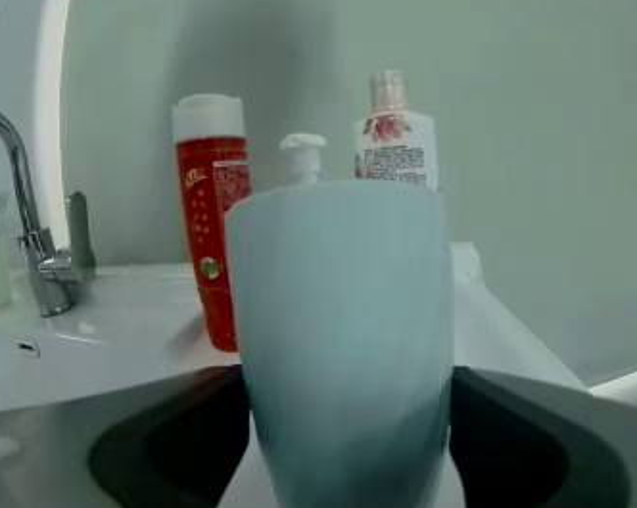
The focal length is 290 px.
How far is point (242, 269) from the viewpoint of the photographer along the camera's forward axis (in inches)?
3.03

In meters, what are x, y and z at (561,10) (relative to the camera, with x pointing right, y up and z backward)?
(0.386, 0.389, -0.277)

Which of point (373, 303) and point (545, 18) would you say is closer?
point (373, 303)

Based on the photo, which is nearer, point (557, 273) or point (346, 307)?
point (346, 307)

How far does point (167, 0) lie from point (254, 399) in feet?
2.022

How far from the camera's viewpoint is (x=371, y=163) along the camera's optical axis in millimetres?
206

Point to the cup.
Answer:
(344,313)

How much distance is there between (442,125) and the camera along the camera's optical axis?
37.0 centimetres

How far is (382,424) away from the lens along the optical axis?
0.068 metres

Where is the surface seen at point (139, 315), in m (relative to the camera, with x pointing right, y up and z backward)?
(-0.206, -0.073, -0.310)

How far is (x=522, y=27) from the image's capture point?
303 mm

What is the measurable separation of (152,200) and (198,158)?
0.338 meters

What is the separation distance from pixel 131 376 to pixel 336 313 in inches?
9.63

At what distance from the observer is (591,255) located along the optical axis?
377 mm

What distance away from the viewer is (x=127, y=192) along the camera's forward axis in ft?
1.575

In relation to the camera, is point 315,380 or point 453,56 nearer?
point 315,380

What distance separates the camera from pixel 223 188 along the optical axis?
214mm

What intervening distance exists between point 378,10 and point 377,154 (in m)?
0.320
